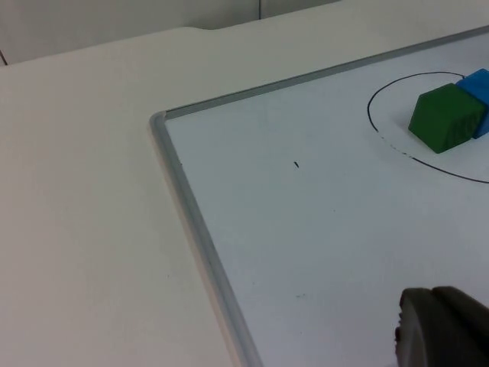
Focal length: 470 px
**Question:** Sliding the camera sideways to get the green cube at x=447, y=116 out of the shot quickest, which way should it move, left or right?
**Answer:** left

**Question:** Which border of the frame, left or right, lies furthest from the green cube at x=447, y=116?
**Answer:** left

